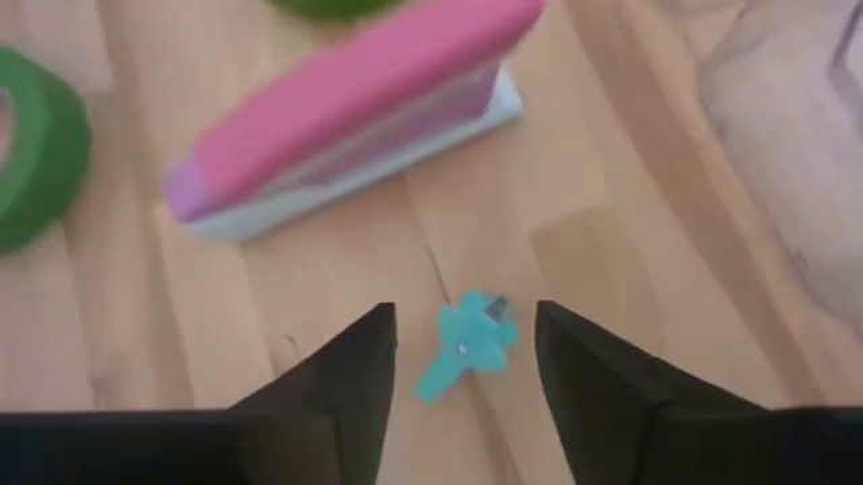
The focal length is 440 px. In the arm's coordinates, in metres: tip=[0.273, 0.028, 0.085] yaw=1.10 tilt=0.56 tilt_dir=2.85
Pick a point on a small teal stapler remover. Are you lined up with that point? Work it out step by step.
Small teal stapler remover: at (464, 345)
Spot straight below the gripper: (474, 325)
Offset right in the image ~ -0.004 m
Offset up in the image ~ -0.009 m
Image right, in the arm's axes = (cos(yaw), sin(yaw)) = (cos(1.10), sin(1.10)) = (0.454, 0.891)
Image up, in the arm's axes = (-sin(yaw), cos(yaw)) = (-0.891, 0.454)
Move = offset right * image right + offset up * image up = -0.004 * (0.454, 0.891) + (-0.009) * (-0.891, 0.454) = (0.006, -0.008) m
New position = tip + move = (0.273, 0.028) + (0.006, -0.008) = (0.279, 0.020) m
Distance to move = sqrt(0.006**2 + (-0.008)**2) = 0.010 m
Lined up (within 0.02 m)? 0.010 < 0.02, so yes
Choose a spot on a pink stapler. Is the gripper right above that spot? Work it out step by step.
Pink stapler: at (348, 111)
Spot straight below the gripper: (474, 325)
Offset right in the image ~ -0.044 m
Offset up in the image ~ 0.078 m
Image right, in the arm's axes = (cos(yaw), sin(yaw)) = (cos(1.10), sin(1.10)) = (0.454, 0.891)
Image up, in the arm's axes = (-sin(yaw), cos(yaw)) = (-0.891, 0.454)
Move = offset right * image right + offset up * image up = -0.044 * (0.454, 0.891) + 0.078 * (-0.891, 0.454) = (-0.089, -0.004) m
New position = tip + move = (0.273, 0.028) + (-0.089, -0.004) = (0.184, 0.024) m
Distance to move = sqrt((-0.089)**2 + (-0.004)**2) = 0.089 m
Lined up (within 0.02 m)? 0.089 >= 0.02, so no
